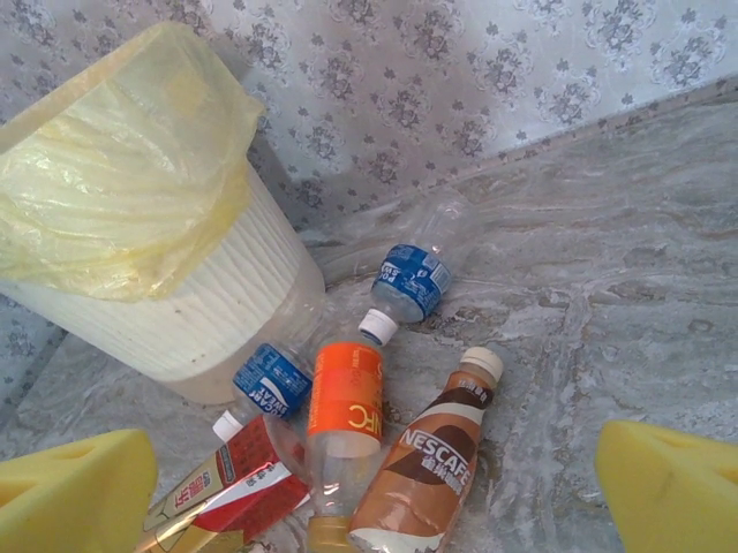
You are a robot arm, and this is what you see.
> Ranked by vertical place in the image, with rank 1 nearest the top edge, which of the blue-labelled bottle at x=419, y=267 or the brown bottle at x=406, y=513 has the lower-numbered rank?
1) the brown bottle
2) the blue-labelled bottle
2)
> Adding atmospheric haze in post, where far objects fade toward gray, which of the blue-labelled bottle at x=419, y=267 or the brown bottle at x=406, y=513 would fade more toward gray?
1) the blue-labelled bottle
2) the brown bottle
1)
